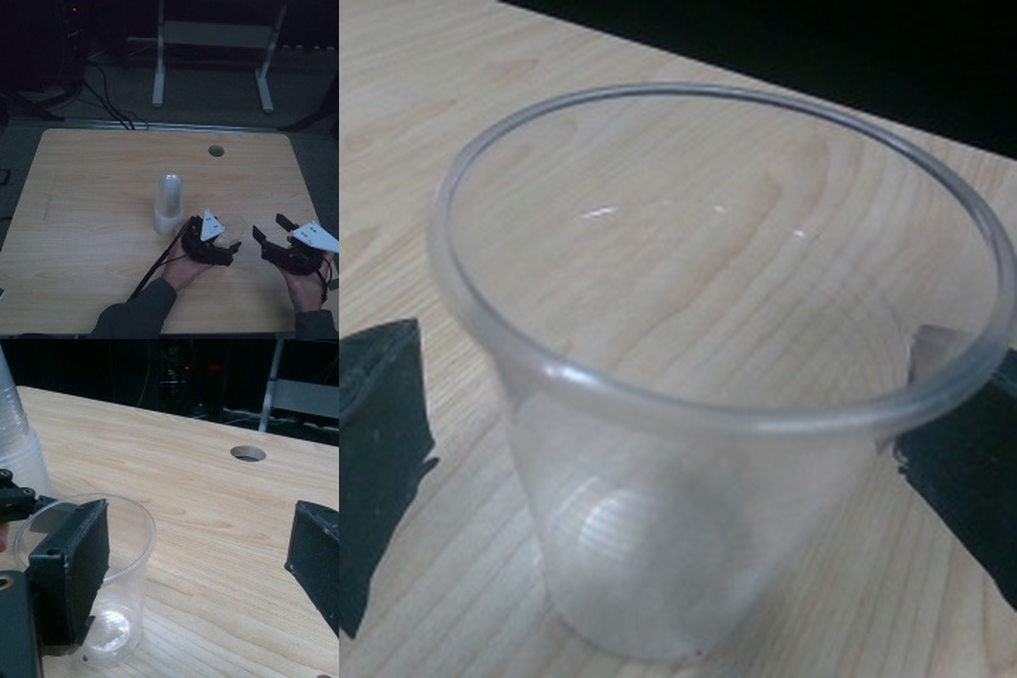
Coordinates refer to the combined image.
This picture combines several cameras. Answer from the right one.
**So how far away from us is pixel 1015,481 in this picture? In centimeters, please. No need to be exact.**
roughly 8 cm

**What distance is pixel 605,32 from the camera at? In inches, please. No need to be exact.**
roughly 17 in

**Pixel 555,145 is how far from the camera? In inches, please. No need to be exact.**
roughly 4 in

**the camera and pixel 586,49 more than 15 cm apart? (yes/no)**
yes

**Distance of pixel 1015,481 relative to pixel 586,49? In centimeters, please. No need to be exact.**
roughly 35 cm

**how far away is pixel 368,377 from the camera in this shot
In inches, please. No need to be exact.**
roughly 3 in

